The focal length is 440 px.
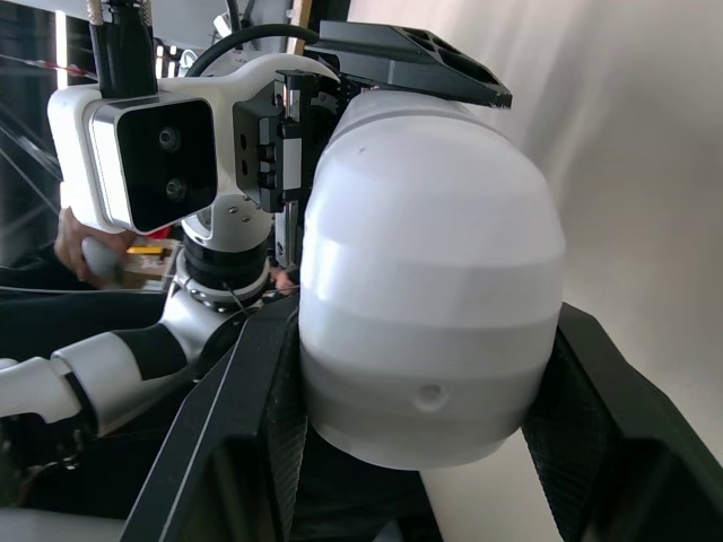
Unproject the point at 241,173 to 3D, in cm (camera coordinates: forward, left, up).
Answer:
(18.4, 5.1, 4.1)

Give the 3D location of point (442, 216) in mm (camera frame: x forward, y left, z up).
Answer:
(62, -11, 8)

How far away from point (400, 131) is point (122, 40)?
12.3 cm

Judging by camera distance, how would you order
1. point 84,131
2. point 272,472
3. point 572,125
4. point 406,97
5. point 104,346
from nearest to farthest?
point 272,472 < point 406,97 < point 84,131 < point 572,125 < point 104,346

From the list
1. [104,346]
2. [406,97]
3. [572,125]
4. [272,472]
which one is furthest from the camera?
[104,346]

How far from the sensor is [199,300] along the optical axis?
34.2 centimetres

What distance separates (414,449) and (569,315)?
0.035 m

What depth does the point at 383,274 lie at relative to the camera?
6.0 centimetres

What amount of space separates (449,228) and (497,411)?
0.099 ft

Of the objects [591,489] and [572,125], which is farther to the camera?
[572,125]

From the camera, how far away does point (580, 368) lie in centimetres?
6.3

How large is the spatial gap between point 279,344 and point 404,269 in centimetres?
2.3

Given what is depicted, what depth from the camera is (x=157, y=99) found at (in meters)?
0.152

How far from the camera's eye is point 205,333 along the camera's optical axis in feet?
1.102

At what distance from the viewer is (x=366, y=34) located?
0.124 metres

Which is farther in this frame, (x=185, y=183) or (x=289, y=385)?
(x=185, y=183)

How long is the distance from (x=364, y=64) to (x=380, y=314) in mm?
90

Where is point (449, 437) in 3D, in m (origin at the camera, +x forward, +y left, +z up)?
(0.069, -0.013, -0.026)

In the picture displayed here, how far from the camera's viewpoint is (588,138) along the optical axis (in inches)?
7.58

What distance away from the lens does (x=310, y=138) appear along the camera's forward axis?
0.169 metres

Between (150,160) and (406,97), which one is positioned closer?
(406,97)

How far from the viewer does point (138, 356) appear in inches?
12.23

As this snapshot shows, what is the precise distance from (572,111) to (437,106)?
146 millimetres
